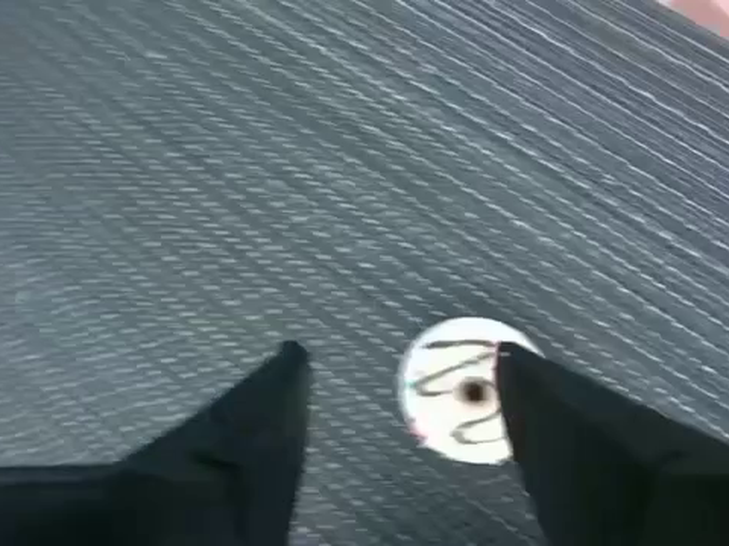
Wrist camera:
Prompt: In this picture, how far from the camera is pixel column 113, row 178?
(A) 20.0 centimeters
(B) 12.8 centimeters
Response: (A) 20.0 centimeters

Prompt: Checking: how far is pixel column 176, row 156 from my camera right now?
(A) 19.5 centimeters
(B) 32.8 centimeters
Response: (A) 19.5 centimeters

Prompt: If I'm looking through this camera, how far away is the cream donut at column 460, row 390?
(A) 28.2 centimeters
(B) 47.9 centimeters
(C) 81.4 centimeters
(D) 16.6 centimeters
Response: (D) 16.6 centimeters

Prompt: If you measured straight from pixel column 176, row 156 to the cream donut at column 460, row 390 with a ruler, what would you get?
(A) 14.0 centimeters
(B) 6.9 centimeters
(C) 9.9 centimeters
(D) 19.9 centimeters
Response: (A) 14.0 centimeters

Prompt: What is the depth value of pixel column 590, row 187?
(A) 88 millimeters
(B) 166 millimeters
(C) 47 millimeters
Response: (B) 166 millimeters

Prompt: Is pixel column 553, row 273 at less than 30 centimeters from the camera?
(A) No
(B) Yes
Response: (B) Yes

